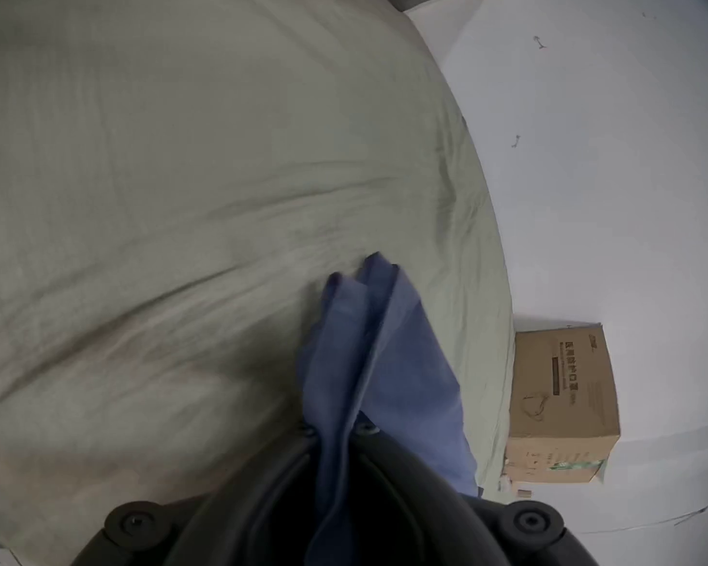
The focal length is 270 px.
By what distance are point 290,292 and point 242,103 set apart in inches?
3.26

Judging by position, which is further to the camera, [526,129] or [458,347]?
[526,129]

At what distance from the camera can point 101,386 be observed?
0.149 feet

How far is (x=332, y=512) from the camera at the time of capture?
2.83 inches

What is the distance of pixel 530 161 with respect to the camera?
2.721 ft

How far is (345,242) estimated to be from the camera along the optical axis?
13.9cm

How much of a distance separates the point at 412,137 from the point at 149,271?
28.0 cm

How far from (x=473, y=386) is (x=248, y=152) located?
1.275ft

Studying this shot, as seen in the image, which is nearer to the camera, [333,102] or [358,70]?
[333,102]

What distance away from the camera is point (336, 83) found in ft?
0.517

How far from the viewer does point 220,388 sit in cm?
7.4

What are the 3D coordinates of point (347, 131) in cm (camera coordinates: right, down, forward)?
(-0.3, -9.6, 15.8)

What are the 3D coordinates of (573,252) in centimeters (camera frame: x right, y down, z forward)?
(93.3, -14.3, 93.2)

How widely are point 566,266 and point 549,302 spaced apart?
214 mm

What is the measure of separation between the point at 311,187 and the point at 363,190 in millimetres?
49

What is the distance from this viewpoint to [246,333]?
86 millimetres

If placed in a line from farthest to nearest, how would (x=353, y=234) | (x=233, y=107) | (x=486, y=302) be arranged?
1. (x=486, y=302)
2. (x=353, y=234)
3. (x=233, y=107)

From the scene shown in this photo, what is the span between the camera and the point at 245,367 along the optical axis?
0.274 feet

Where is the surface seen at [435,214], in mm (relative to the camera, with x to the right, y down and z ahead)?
(85, -72, 277)

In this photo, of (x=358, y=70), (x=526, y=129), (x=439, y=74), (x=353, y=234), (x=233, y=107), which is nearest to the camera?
(x=233, y=107)

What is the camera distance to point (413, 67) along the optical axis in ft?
1.238

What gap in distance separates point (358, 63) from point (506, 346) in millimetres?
866

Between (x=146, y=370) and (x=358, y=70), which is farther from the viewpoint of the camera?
(x=358, y=70)
